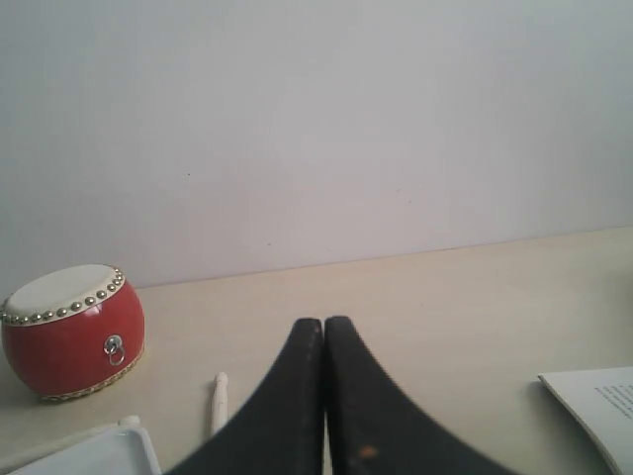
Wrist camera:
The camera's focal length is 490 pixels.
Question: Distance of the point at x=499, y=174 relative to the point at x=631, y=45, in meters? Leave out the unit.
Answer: 0.213

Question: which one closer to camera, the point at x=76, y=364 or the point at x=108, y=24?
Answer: point at x=76, y=364

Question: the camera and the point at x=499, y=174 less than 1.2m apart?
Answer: Yep

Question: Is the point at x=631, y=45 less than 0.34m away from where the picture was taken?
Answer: Nope

